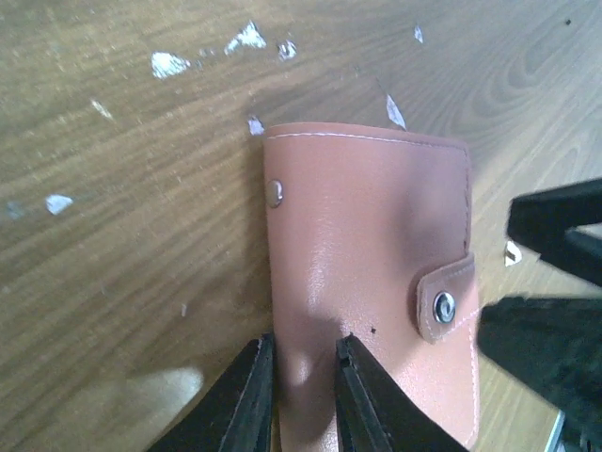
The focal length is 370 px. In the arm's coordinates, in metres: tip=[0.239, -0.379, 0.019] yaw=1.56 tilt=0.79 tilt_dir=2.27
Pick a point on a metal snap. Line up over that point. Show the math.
Metal snap: at (444, 308)
Going straight down, the gripper lands at: (302, 362)
Error right in the image ≈ 0.044 m
Error up in the image ≈ 0.010 m
Image right, in the arm's axes = (cos(yaw), sin(yaw)) = (cos(1.56), sin(1.56)) = (0.011, 1.000)
Image up, in the arm's axes = (-sin(yaw), cos(yaw)) = (-1.000, 0.011)
Move = error right × image right + error up × image up = 0.044 × (0.011, 1.000) + 0.010 × (-1.000, 0.011) = (-0.010, 0.044) m
New position = tip + move = (0.239, -0.379) + (-0.010, 0.044) = (0.229, -0.335) m
Length of the move = √((-0.010)² + 0.044²) = 0.045 m
Lined up before the move (within 0.02 m)? 0.045 ≥ 0.02, so no
